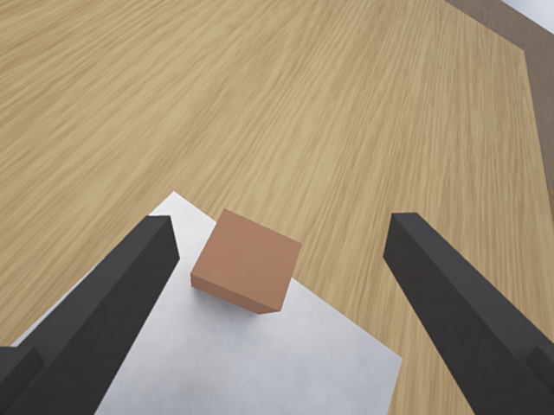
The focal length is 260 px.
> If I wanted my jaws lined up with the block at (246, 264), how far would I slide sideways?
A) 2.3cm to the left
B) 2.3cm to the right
A
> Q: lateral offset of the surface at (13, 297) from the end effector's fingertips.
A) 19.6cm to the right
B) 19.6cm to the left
B
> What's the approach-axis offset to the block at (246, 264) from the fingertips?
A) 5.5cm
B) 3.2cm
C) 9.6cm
A
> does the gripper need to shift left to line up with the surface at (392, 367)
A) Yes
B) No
B
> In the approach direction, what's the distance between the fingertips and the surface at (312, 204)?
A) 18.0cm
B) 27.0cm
A
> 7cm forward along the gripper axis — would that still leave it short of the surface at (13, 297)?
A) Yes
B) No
B
